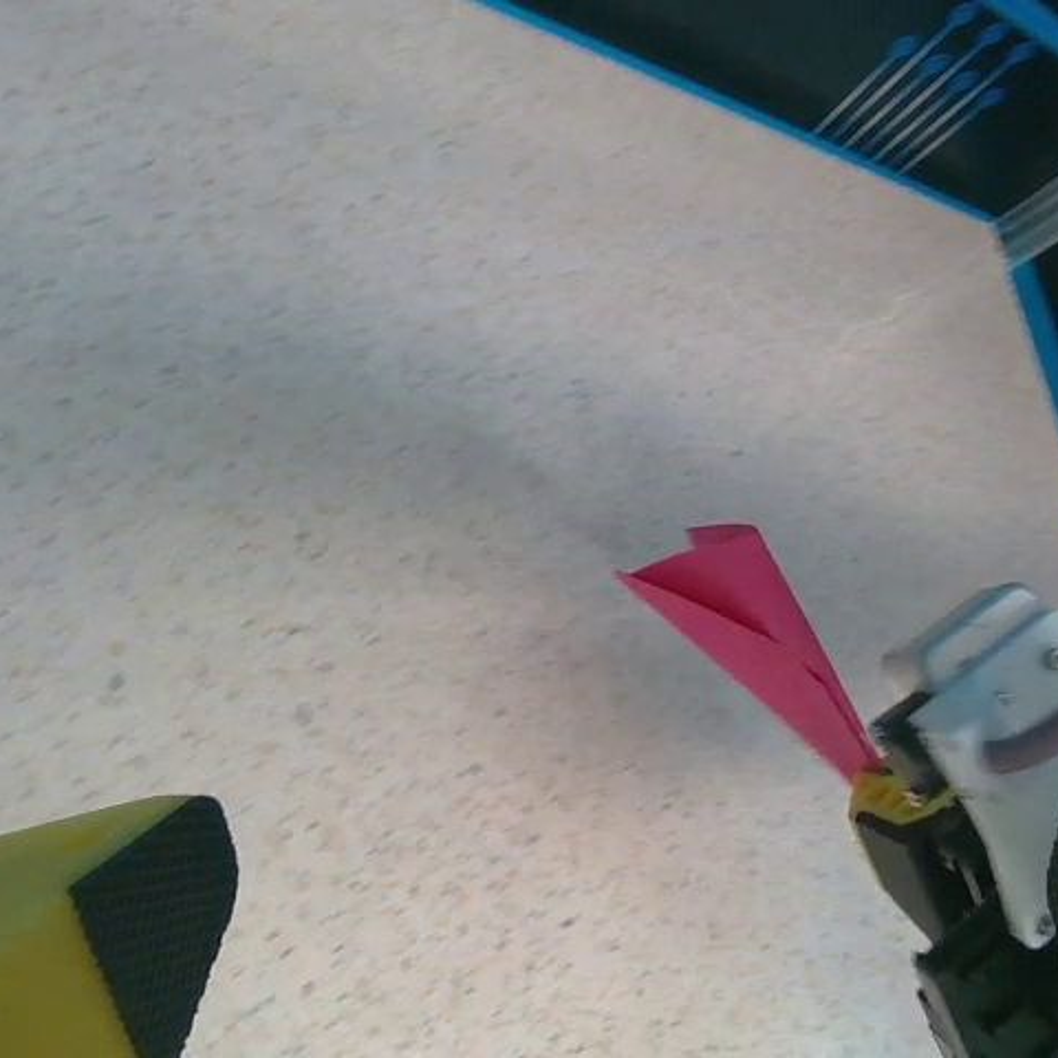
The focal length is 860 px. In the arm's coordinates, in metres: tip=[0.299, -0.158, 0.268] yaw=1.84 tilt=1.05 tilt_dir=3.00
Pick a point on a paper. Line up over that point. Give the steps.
Paper: at (724, 594)
Spot straight below the gripper: (203, 899)
Gap right in the picture ≈ 0.154 m
Gap up in the picture ≈ 0.116 m
Picture right, in the arm's axes = (cos(yaw), sin(yaw)) = (cos(1.84), sin(1.84)) = (-0.266, 0.964)
Picture up, in the arm's axes = (-sin(yaw), cos(yaw)) = (-0.964, -0.266)
Move = gap right × picture right + gap up × picture up = 0.154 × (-0.266, 0.964) + 0.116 × (-0.964, -0.266) = (-0.153, 0.118) m
Target = tip + move = (0.299, -0.158) + (-0.153, 0.118) = (0.146, -0.040) m
Distance to move = √((-0.153)² + 0.118²) = 0.193 m
Lined up before moving (within 0.02 m)? 0.193 ≥ 0.02, so no
